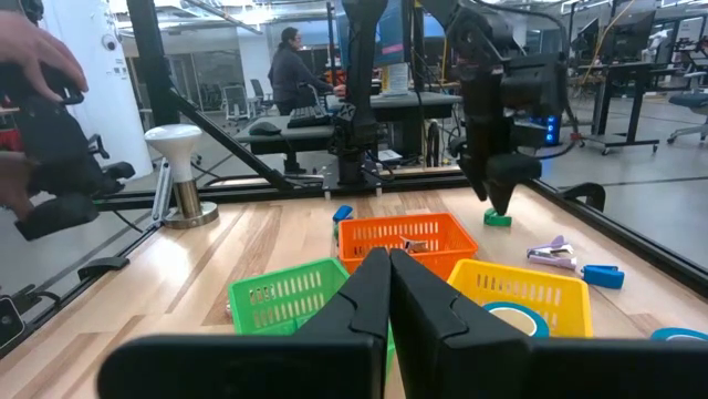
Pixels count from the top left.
### Work out whether pixel (263, 188) or pixel (489, 314) is the more distant one.
pixel (263, 188)

### From where this photo was taken, how far away is pixel (270, 39)?
3.990m

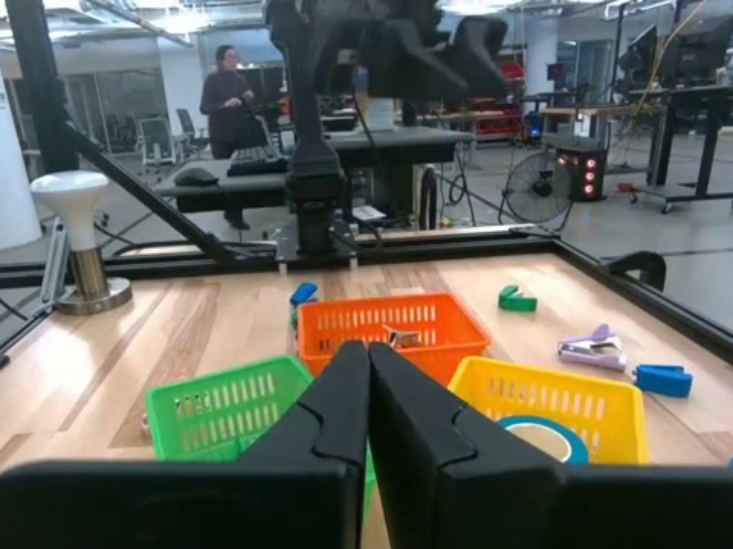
### Work out whether pixel (208, 409) or pixel (616, 227) is the more distant one.
pixel (616, 227)

### From where this photo was taken, how far away is pixel (268, 162)?
1.223m

